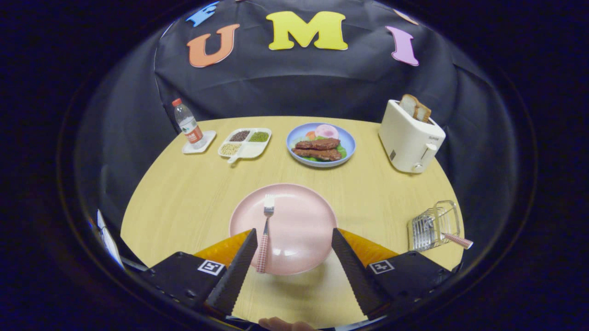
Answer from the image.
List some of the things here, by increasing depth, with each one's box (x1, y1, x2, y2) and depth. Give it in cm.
1. pink plate: [230, 183, 337, 275], 26.2 cm
2. white toaster: [378, 100, 445, 173], 28.3 cm
3. fork with pink handle: [256, 194, 275, 273], 29.1 cm
4. plastic water bottle: [172, 98, 207, 149], 33.4 cm
5. cooked meat: [292, 148, 342, 161], 36.1 cm
6. cooked meat: [295, 138, 340, 150], 38.6 cm
7. white divided tray: [218, 128, 271, 164], 42.3 cm
8. blue bowl: [286, 122, 356, 168], 43.5 cm

